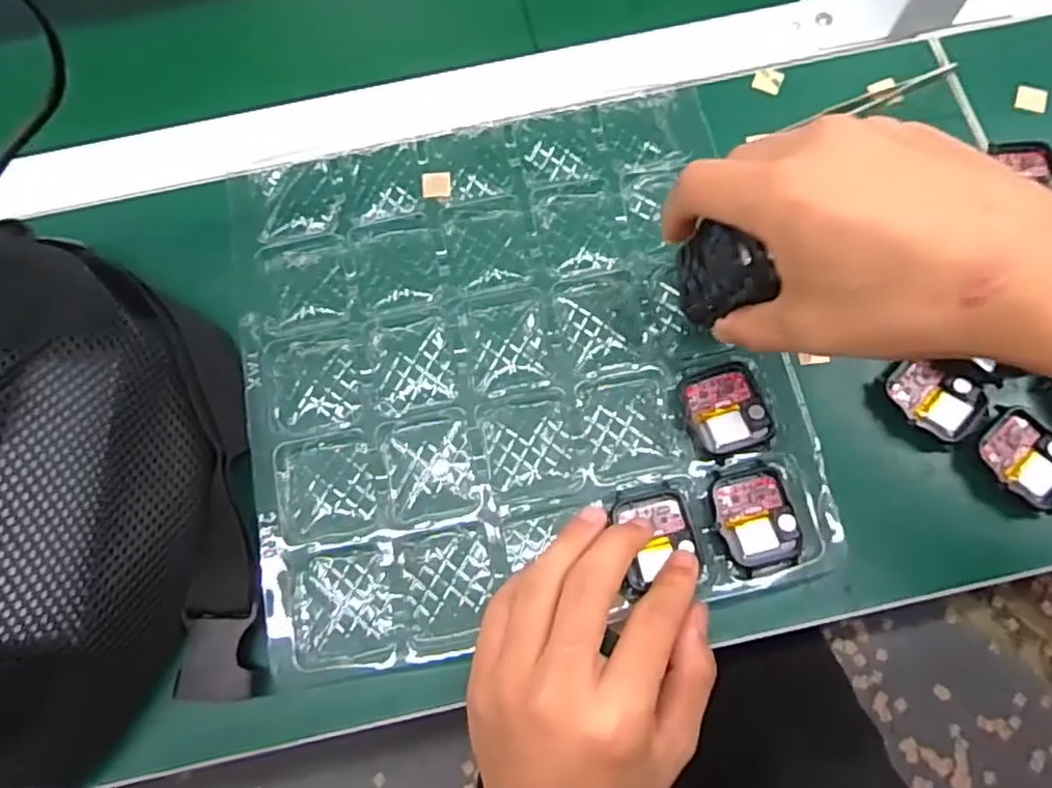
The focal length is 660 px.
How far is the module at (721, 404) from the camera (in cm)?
32.1
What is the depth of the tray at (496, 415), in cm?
33.7
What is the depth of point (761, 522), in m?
0.304
